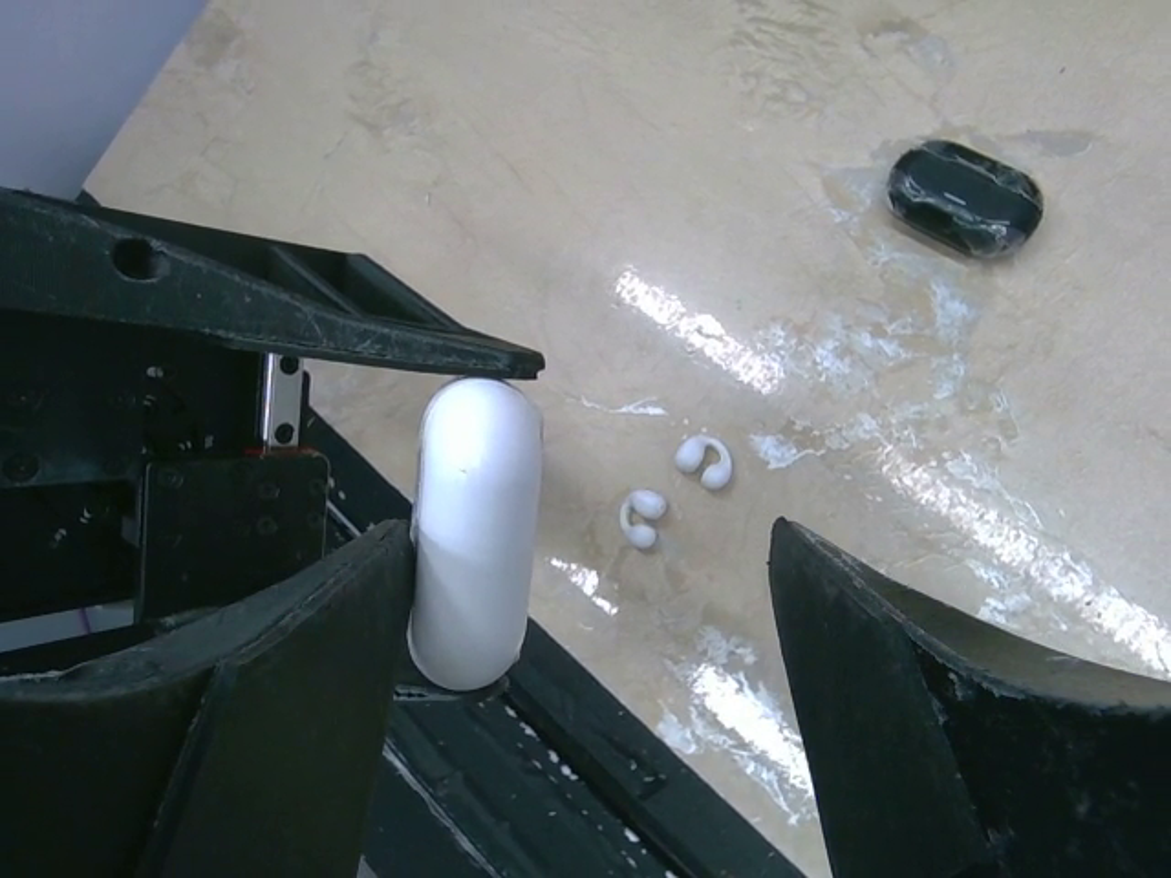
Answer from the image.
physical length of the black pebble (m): 0.064
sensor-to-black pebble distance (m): 0.311
